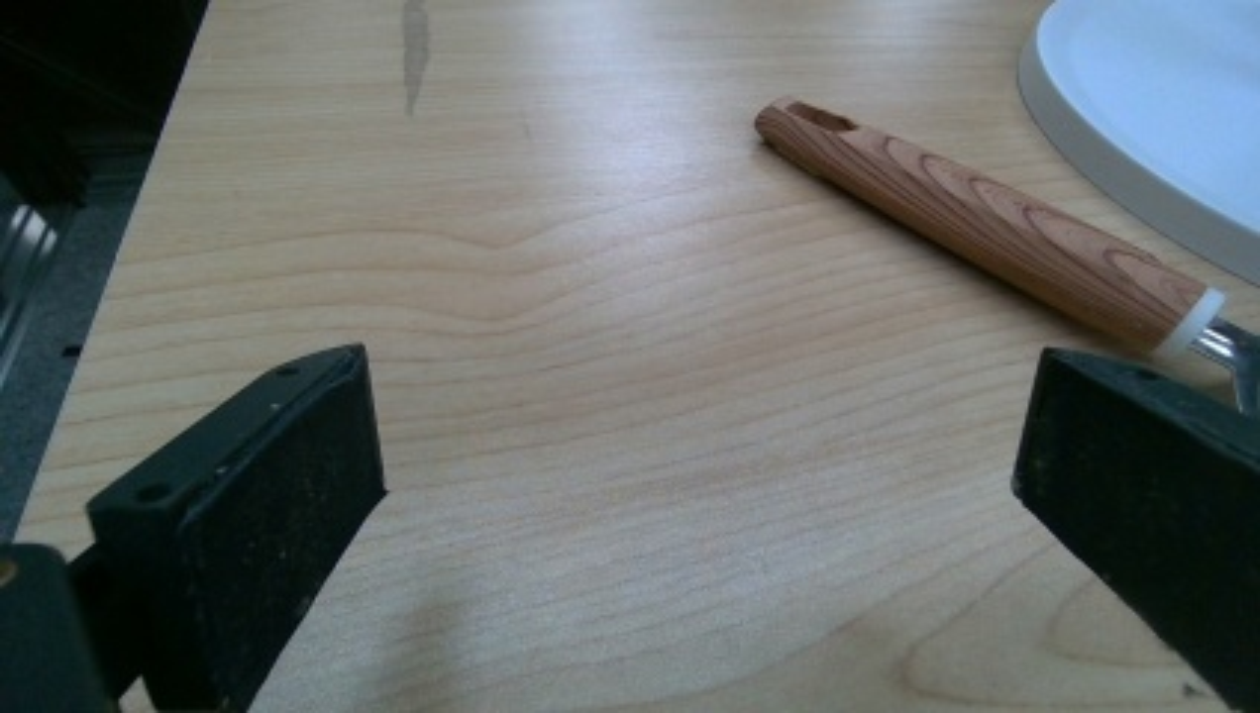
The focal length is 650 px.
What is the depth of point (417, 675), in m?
0.102
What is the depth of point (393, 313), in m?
0.148
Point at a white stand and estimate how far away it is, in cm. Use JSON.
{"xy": [1145, 120], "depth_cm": 20.1}
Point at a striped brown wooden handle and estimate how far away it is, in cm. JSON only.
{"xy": [982, 224], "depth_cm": 15.8}
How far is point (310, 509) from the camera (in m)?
0.072
